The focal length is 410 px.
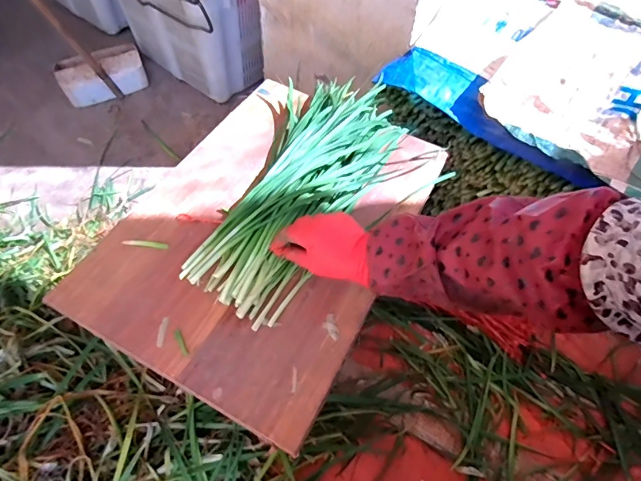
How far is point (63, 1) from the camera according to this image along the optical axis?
1246 millimetres

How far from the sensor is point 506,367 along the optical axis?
76.1 centimetres

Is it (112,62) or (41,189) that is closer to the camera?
(41,189)

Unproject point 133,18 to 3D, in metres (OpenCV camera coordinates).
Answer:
(-0.500, -0.592, 1.092)

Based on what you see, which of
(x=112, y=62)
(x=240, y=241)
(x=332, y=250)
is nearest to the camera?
(x=332, y=250)

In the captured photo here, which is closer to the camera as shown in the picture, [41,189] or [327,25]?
[327,25]

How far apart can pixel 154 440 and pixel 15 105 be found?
37.95 inches

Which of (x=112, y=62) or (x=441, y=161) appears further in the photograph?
(x=112, y=62)

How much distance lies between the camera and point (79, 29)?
1.24m

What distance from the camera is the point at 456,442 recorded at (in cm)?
70.9

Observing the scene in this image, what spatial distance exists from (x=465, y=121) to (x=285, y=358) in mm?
486

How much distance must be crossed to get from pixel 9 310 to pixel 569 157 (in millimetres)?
918

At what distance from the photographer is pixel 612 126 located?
0.67 m

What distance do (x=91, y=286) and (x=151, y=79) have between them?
2.774ft

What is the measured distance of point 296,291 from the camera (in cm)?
55.2

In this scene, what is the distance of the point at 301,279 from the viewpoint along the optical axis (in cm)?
55.7

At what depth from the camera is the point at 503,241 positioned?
36.8cm

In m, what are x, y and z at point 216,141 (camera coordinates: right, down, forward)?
(-0.177, -0.168, 0.696)

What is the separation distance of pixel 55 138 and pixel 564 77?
45.22 inches

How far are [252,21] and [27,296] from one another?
30.83 inches

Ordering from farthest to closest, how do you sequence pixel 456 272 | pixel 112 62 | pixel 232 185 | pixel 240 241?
pixel 112 62 > pixel 232 185 > pixel 240 241 > pixel 456 272

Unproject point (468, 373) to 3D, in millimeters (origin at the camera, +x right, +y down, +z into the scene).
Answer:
(277, 249, 769)

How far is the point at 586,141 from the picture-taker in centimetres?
67.4
